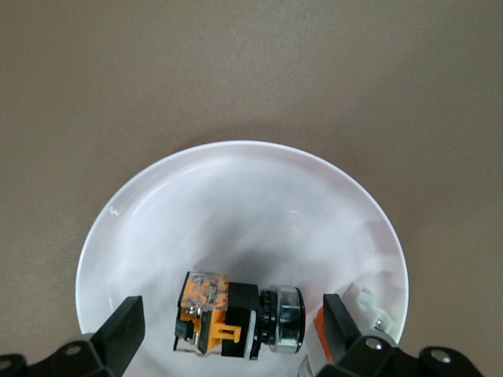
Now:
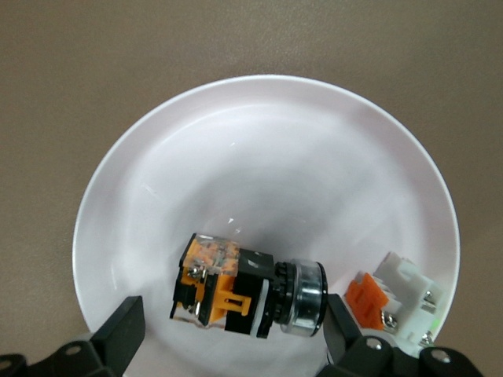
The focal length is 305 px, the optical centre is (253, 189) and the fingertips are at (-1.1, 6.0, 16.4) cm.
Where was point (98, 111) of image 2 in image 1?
[98, 163]
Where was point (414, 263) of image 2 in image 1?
[372, 293]
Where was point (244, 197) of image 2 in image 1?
[227, 236]
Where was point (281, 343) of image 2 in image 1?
[265, 363]
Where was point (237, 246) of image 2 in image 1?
[226, 280]
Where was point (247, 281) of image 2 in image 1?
[236, 313]
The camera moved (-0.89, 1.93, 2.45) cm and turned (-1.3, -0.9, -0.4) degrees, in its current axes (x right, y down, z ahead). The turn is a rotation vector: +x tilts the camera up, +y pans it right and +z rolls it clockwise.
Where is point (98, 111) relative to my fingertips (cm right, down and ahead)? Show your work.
Same point in image 1: (98, 163)
Lens distortion: small
Without the rotation = (98, 163) rotated by (1.3, 0.9, 0.4) degrees = (104, 155)
Disparity in y = 155 - 111 = 44 px
Pixels from centre = 155 - 189 = -34 px
Depth = (focal length * move down - pixels from centre * move ahead) / disparity = (305 * 1.93 - (-34) * 2.45) / 44 = (588.65 - (-83.3)) / 44 = 671.95 / 44 = 15.3 cm
Right of the camera = (x - centre x) * depth / focal length = (98 - 253) * 15.3 / 305 = -7.8 cm
Down from the camera = (y - centre y) * depth / focal length = (111 - 189) * 15.3 / 305 = -3.9 cm
From the fingertips = (right, down, depth) - fingertips = (-7.8, -3.9, 15.3) - (-1.1, 6.0, 16.4) = (-6.7, -9.9, -1.1) cm
Between the fingers? no
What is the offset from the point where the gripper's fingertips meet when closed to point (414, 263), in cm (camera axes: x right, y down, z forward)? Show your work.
Same point in image 1: (372, 293)
Lens distortion: small
Without the rotation = (372, 293) rotated by (1.3, 0.9, 0.4) degrees = (376, 287)
Disparity in x = 376 - 414 = -38 px
Pixels from centre = 376 - 253 = 123 px
Depth = (focal length * move right - pixels from centre * move ahead) / disparity = (305 * (-0.89) - 123 * 2.45) / (-38) = (-271.45 - 301.35) / (-38) = -572.8 / (-38) = 15.1 cm
Right of the camera = (x - centre x) * depth / focal length = (414 - 253) * 15.1 / 305 = 8.0 cm
Down from the camera = (y - centre y) * depth / focal length = (263 - 189) * 15.1 / 305 = 3.7 cm
From the fingertips = (right, down, depth) - fingertips = (8.0, 3.7, 15.1) - (-1.1, 6.0, 16.4) = (9.1, -2.3, -1.3) cm
Between the fingers? no
